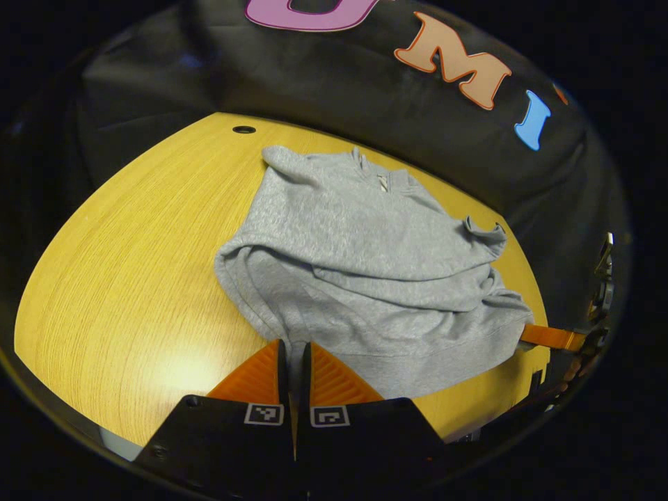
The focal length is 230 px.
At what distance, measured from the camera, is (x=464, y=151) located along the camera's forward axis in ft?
1.512

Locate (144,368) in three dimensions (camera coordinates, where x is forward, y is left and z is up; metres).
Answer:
(0.107, 0.150, -0.113)

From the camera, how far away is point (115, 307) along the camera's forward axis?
0.403 feet

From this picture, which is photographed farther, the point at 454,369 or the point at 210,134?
the point at 210,134

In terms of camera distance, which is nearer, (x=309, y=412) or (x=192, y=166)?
(x=309, y=412)

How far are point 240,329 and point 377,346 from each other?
0.121 metres

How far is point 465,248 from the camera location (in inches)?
12.67

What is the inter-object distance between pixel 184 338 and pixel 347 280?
16.4cm

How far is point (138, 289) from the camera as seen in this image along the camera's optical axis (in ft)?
0.475

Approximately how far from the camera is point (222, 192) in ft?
0.837

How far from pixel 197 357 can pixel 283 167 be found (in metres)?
0.268

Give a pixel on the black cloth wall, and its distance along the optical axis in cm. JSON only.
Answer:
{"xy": [342, 90], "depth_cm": 34.8}

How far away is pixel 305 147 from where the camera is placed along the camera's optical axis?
411 millimetres

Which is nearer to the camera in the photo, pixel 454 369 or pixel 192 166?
pixel 454 369

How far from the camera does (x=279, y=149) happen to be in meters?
0.288

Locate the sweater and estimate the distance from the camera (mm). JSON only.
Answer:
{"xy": [355, 264], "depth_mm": 217}

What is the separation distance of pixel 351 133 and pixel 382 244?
0.391 m

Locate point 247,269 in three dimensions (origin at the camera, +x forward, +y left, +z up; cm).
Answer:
(18.3, 7.5, -1.9)

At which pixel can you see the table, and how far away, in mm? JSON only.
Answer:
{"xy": [131, 277], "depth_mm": 147}

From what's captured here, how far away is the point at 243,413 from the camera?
5.5cm
